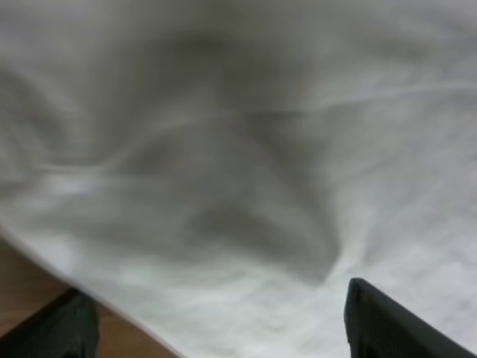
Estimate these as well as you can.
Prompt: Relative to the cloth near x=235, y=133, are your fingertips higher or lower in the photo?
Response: The fingertips are lower in the photo.

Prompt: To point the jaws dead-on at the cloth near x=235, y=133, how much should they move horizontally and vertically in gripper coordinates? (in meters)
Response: You'd move 0.003m to the right and 0.041m up.

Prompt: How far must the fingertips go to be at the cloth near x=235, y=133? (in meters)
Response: About 0.043m from the cloth near x=235, y=133.

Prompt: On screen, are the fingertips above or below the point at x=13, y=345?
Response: In the image, the fingertips are above the point at x=13, y=345.

